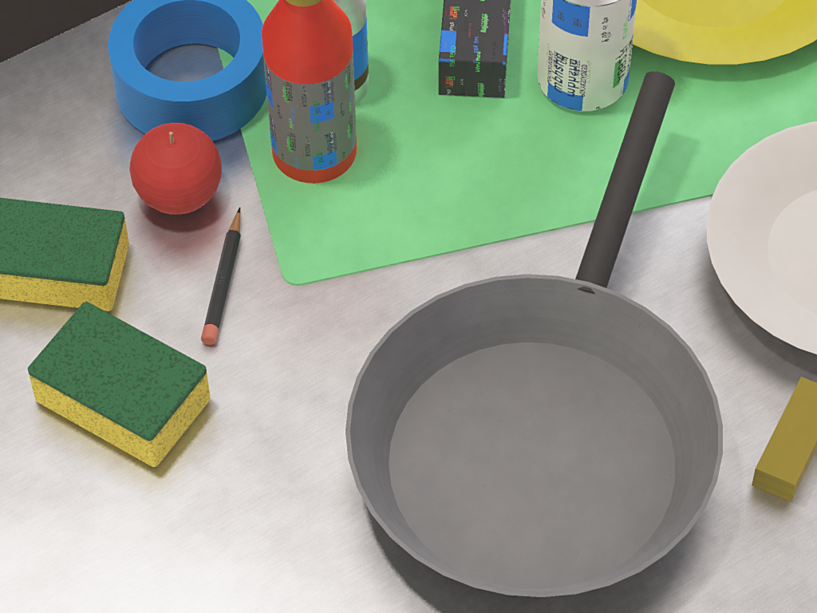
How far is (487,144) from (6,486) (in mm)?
421

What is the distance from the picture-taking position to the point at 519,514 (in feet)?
5.156

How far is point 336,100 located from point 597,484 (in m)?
0.315

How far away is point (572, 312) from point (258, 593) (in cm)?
28.3

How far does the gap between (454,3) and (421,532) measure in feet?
1.361

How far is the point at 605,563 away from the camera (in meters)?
1.551

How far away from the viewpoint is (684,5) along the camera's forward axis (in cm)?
181.1

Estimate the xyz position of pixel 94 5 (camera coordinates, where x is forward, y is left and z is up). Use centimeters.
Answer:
(210.3, 26.9, 25.7)

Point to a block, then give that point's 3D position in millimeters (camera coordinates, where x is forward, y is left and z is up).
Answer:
(790,444), at (1579, -246, -89)

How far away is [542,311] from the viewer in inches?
64.40

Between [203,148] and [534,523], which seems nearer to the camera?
[534,523]

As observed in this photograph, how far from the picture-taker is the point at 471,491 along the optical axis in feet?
5.189

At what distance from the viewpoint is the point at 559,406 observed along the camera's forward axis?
5.306 ft

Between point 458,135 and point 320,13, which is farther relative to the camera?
point 458,135

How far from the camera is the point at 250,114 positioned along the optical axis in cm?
175.3

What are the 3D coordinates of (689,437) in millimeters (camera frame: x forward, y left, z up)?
(1585, -182, -84)

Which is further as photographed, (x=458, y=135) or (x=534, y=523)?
(x=458, y=135)

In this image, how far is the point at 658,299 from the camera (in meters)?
1.670
